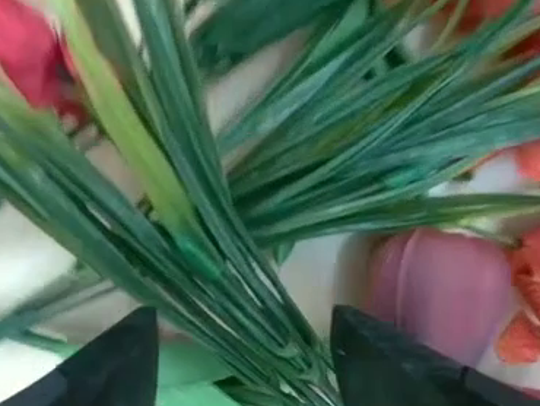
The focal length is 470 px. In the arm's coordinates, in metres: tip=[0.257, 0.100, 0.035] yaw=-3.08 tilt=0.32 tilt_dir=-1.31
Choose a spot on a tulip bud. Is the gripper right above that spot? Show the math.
Tulip bud: at (445, 288)
Going straight down, the gripper lands at: (246, 310)
Gap right in the picture ≈ 0.052 m
Gap up in the picture ≈ 0.008 m
Picture right, in the arm's axes = (cos(yaw), sin(yaw)) = (cos(-3.08), sin(-3.08)) = (-0.998, -0.062)
Picture up, in the arm's axes = (-sin(yaw), cos(yaw)) = (0.062, -0.998)
Move = gap right · picture right + gap up · picture up = 0.052 · (-0.998, -0.062) + 0.008 · (0.062, -0.998) = (-0.051, -0.011) m
Goal = tip + move = (0.257, 0.100) + (-0.051, -0.011) = (0.206, 0.089) m
Length of the move = √((-0.051)² + (-0.011)²) = 0.052 m
Lined up (within 0.02 m)? 0.052 ≥ 0.02, so no
